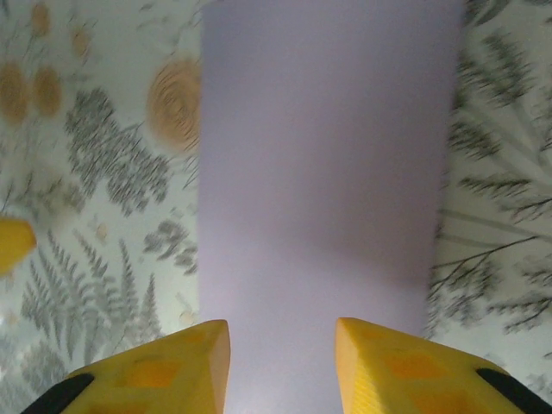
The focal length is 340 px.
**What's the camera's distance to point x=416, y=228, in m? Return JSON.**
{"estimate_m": 0.112}

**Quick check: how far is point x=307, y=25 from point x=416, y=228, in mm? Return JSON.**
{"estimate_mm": 81}

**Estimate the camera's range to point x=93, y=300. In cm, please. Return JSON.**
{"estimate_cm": 20.8}

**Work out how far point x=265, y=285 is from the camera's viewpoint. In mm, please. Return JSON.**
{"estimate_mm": 145}

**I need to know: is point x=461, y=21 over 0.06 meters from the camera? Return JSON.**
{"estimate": true}

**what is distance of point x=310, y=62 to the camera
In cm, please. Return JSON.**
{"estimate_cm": 12.1}

